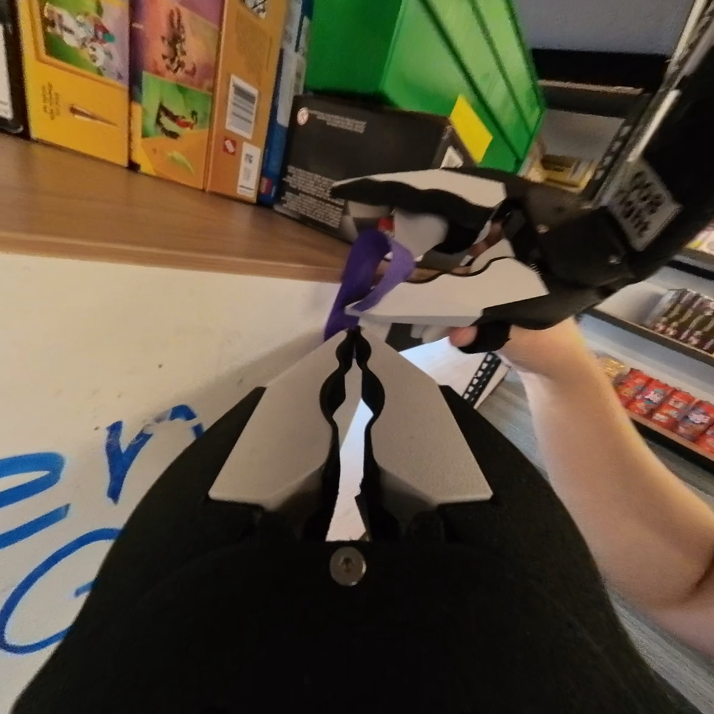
how far away is pixel column 669, row 213 from the camera in this shot
Use m. Round it. Just the number. -> 0.14
Does the camera see pixel column 709, row 412 at a greater distance than pixel column 566, row 315? Reply YES or NO. -> YES
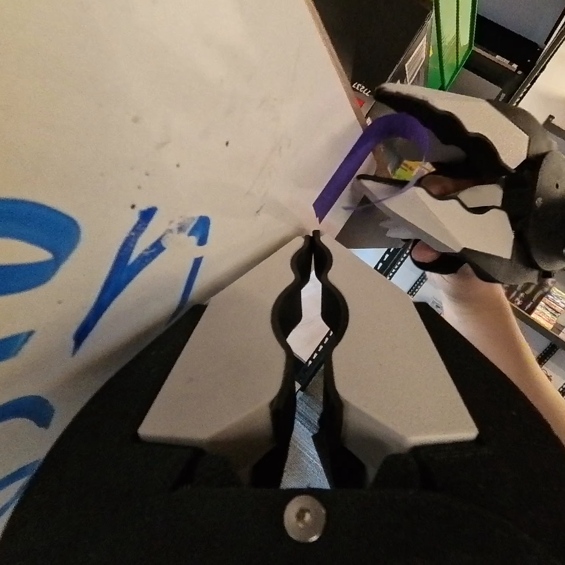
how far away is pixel column 128, row 336 from the camera in this shot
Use m. Round it. Just the number. -> 0.09
Does the camera see pixel column 371, row 413 at a greater distance than pixel column 312, row 399? Reply YES or NO. -> NO
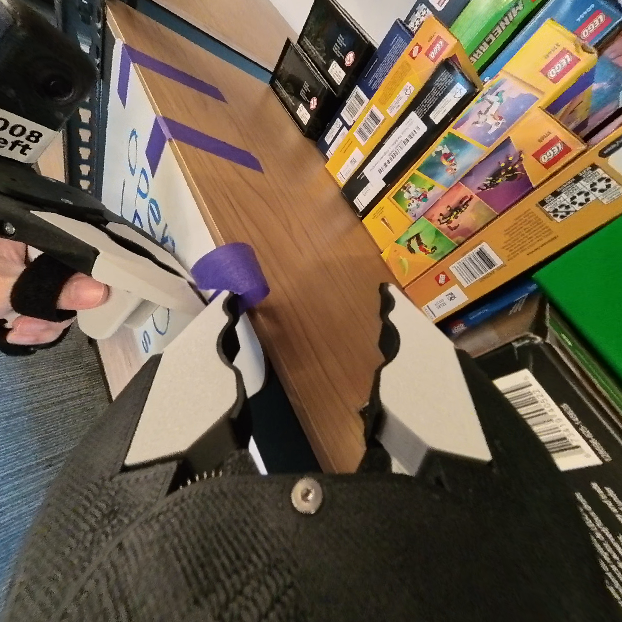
how far away is pixel column 476, row 23 from the camera in this shot
Use m. Round it. Just the number. -> 0.32
Does the camera see pixel column 227, row 430 at a greater distance than pixel column 158, row 514? Reply YES or NO. -> YES
